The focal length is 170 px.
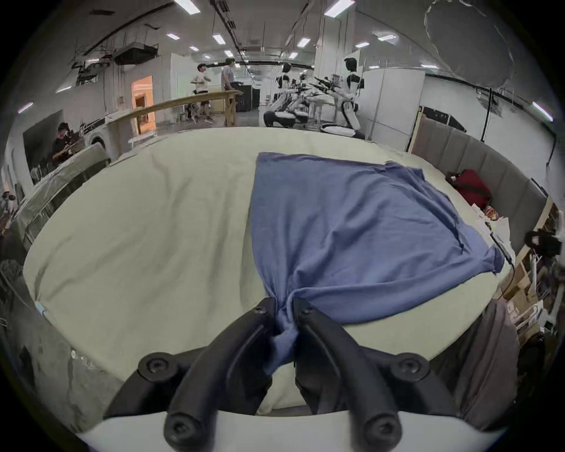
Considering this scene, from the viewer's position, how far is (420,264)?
0.570 feet

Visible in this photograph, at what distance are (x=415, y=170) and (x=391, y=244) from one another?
47.7 centimetres

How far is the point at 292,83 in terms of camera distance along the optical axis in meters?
2.713

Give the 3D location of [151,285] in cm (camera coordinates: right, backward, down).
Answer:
(-14.9, -14.5, 6.7)

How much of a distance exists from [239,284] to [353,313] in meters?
0.117

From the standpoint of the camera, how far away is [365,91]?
2641 millimetres

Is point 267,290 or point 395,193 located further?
point 395,193

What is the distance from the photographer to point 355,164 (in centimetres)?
45.6

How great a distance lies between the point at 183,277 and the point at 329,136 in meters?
0.995

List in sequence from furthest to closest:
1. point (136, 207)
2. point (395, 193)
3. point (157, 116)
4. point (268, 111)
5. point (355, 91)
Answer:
point (157, 116) > point (268, 111) > point (355, 91) > point (395, 193) > point (136, 207)

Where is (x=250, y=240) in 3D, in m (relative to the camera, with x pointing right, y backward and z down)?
(-0.041, -0.210, 0.018)

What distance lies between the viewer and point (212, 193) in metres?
0.289

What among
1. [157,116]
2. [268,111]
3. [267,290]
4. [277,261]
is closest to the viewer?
[267,290]

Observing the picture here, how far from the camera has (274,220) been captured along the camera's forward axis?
0.238 meters

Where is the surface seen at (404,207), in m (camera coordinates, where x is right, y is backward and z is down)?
(0.270, -0.305, -0.043)

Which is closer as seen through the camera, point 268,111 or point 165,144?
point 165,144

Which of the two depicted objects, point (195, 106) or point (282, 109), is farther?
point (195, 106)

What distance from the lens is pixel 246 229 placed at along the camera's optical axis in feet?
0.734

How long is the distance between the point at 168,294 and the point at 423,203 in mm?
541

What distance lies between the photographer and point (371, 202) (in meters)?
0.301

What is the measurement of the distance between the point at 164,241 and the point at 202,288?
10.0 centimetres

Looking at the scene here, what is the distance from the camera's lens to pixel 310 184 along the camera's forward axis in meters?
0.332

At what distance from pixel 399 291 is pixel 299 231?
14.7cm
